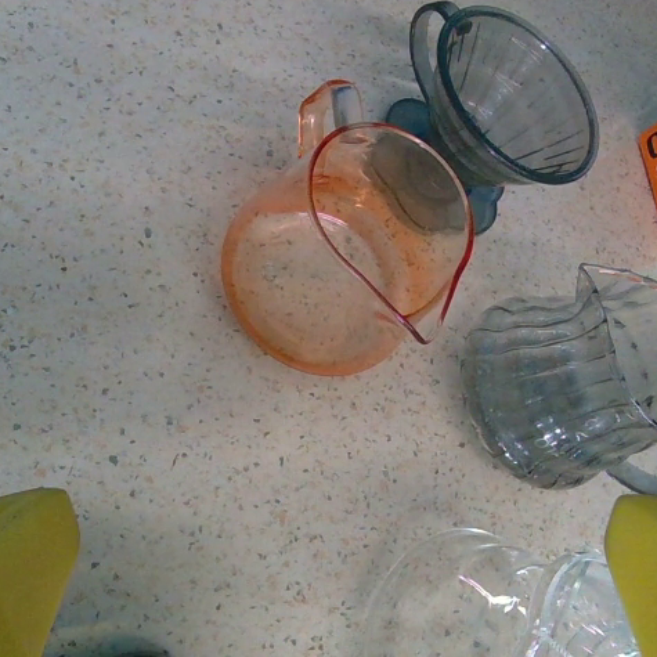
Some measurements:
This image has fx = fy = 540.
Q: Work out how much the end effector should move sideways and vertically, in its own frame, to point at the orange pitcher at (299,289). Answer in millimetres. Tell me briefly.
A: It's 22 millimetres to the left and 39 millimetres down.
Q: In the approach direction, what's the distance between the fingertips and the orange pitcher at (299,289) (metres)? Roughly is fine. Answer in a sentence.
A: In the pointing direction, the distance still to close between the jaws and the orange pitcher at (299,289) is 0.19 metres.
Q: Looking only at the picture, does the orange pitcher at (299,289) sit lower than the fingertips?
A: No.
